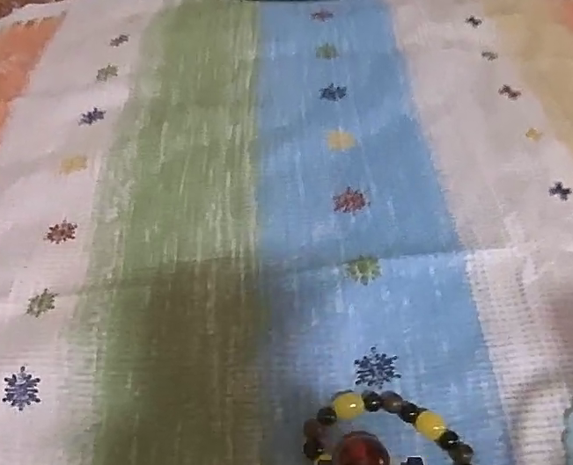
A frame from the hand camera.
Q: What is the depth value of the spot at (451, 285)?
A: roughly 11.2 in
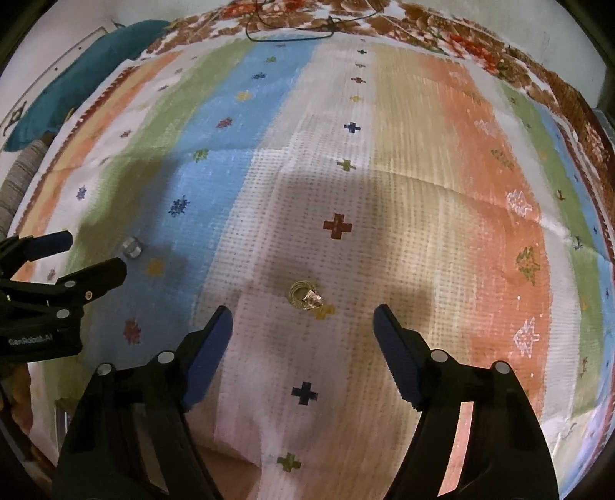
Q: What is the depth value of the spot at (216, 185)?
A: roughly 7.5 in
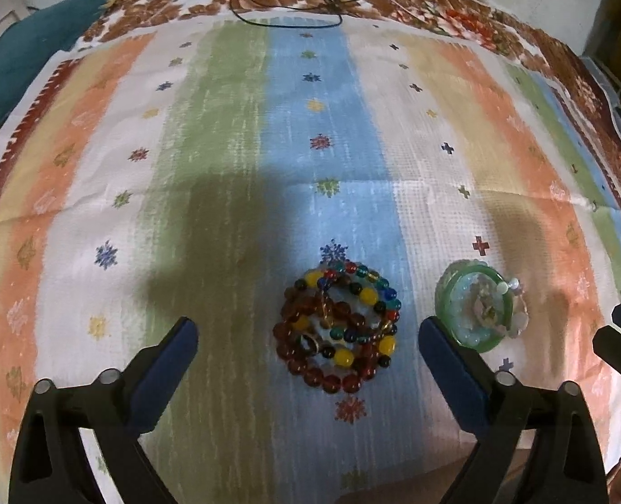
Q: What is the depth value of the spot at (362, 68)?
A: roughly 12.2 in
